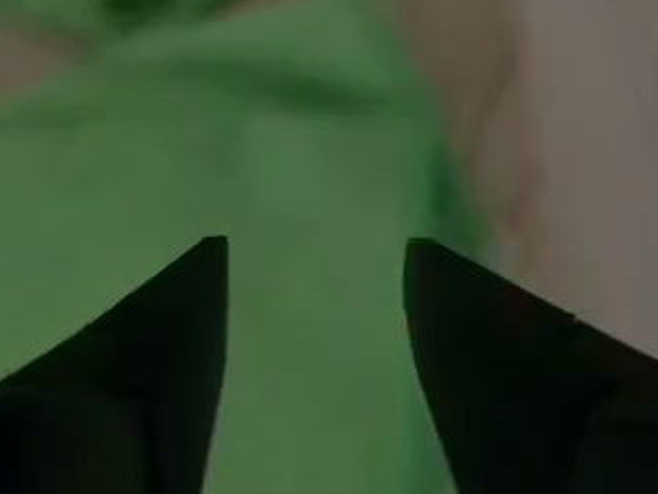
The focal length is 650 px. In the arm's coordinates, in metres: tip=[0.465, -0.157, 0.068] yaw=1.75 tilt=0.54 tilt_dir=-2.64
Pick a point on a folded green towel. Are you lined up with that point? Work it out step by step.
Folded green towel: pixel (26, 238)
Spot straight below the gripper: (354, 272)
Gap right in the picture ~ -0.090 m
Gap up in the picture ~ 0.009 m
Picture right, in the arm's axes = (cos(yaw), sin(yaw)) = (cos(1.75), sin(1.75)) = (-0.178, 0.984)
Picture up, in the arm's axes = (-sin(yaw), cos(yaw)) = (-0.984, -0.178)
Move = gap right * picture right + gap up * picture up = -0.090 * (-0.178, 0.984) + 0.009 * (-0.984, -0.178) = (0.007, -0.090) m
Target = tip + move = (0.465, -0.157) + (0.007, -0.090) = (0.472, -0.247) m
Length of the move = sqrt(0.007**2 + (-0.090)**2) = 0.090 m
Lined up (within 0.02 m)? 0.090 >= 0.02, so no
